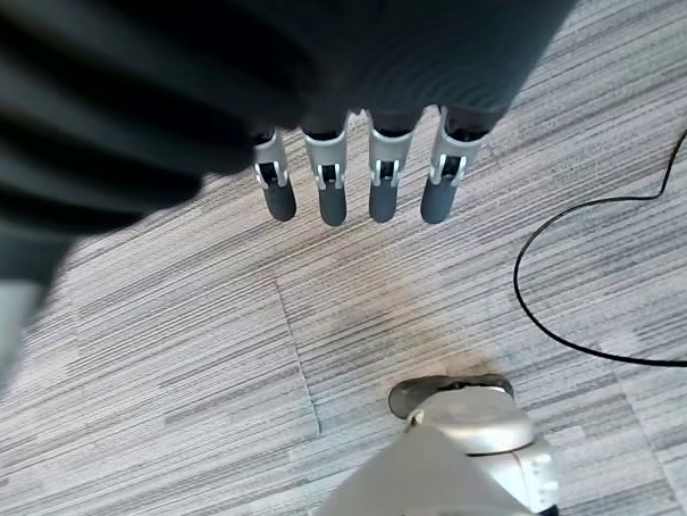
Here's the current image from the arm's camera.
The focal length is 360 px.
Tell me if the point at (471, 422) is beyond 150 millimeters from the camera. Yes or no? Yes.
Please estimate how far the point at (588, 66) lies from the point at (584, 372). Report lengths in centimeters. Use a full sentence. Taking depth into account, the point at (588, 66) and the point at (584, 372) are 47.5 centimeters apart.
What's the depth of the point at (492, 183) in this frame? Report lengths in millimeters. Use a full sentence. Along the camera's viewing axis, the point at (492, 183) is 594 millimeters out.
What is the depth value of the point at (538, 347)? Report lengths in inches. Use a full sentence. Seen from the camera, the point at (538, 347) lies at a depth of 21.6 inches.
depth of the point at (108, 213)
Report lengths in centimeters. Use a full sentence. The z-distance from the camera to the point at (108, 213) is 10.4 centimeters.
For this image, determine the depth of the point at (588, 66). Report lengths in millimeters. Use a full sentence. The depth of the point at (588, 66) is 595 millimeters.
